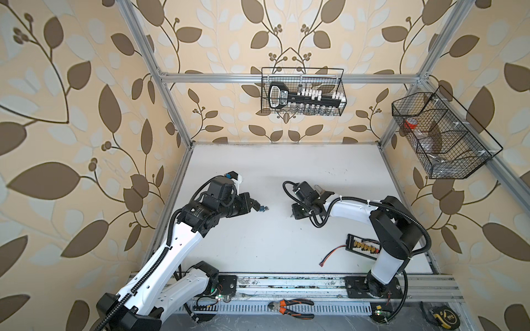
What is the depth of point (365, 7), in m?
0.749
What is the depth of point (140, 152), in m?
0.849
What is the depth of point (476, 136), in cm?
67.5
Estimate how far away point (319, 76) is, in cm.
92.0
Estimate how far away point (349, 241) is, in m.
0.847
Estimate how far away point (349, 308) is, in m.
0.712
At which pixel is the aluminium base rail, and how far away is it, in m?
(325, 295), 0.741 m
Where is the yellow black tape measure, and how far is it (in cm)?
(447, 317), 66.5 cm
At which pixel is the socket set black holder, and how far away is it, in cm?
(310, 98), 84.0 cm
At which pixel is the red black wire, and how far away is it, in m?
(328, 255), 0.823 m
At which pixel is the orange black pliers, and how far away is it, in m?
(280, 306), 0.703 m
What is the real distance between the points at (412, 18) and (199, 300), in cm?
130.6
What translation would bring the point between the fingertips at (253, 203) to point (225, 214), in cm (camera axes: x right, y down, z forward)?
-6.9, 0.3, -15.3
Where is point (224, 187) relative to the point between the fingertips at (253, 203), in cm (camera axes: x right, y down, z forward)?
-6.3, -7.8, -18.7
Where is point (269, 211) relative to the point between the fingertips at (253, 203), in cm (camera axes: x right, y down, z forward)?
5.3, 7.7, 20.7
